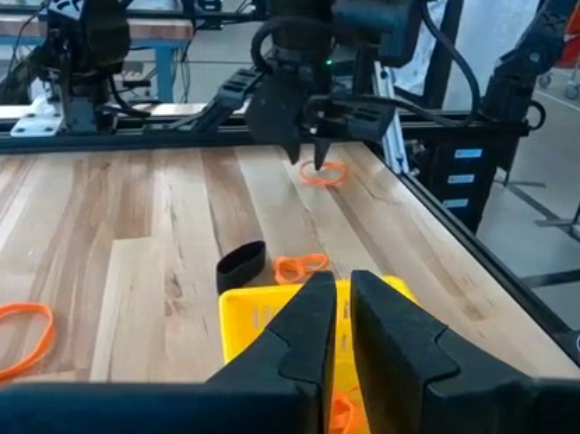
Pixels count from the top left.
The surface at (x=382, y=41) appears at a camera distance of thirty-six centimetres.
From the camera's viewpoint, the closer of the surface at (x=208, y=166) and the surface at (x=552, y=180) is the surface at (x=208, y=166).
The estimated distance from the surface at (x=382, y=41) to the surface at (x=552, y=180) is two hundred seventy-five centimetres.
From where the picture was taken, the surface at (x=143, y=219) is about forty-three centimetres away.
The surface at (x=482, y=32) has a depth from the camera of two hundred fifty-one centimetres.
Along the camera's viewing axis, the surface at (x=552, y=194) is two hundred forty-nine centimetres out.
